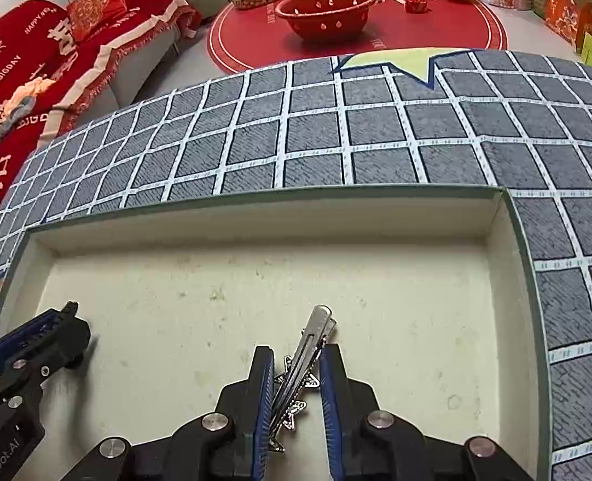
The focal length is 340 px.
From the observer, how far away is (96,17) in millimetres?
1348

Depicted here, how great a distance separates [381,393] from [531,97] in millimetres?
233

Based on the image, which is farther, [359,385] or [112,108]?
[112,108]

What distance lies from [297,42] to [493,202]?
0.575 meters

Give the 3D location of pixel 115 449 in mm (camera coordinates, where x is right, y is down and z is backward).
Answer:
(-41, 45, -56)

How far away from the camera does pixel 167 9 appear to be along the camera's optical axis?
1.460 m

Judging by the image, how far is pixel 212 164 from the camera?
0.710ft

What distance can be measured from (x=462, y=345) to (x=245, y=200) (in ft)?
0.356

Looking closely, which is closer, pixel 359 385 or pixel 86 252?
pixel 359 385

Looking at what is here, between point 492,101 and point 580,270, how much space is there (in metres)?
0.133

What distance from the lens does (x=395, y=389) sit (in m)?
0.115

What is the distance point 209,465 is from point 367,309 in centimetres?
9.3

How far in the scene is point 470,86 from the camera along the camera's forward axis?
20.6 centimetres

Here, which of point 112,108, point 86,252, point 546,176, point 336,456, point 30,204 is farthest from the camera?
point 112,108

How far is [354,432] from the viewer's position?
6.9 cm

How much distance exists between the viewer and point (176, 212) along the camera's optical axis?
6.02 inches

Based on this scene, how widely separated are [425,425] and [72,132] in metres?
0.444

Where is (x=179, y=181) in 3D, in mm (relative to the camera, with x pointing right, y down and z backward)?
(-78, -41, -216)

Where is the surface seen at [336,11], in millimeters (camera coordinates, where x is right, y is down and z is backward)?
(64, -372, -450)

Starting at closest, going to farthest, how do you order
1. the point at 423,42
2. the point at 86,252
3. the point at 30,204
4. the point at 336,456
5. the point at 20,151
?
the point at 336,456, the point at 86,252, the point at 30,204, the point at 423,42, the point at 20,151

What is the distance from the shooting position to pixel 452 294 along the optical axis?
131 millimetres

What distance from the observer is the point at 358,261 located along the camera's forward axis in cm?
14.8

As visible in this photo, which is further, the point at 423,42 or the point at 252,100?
the point at 423,42
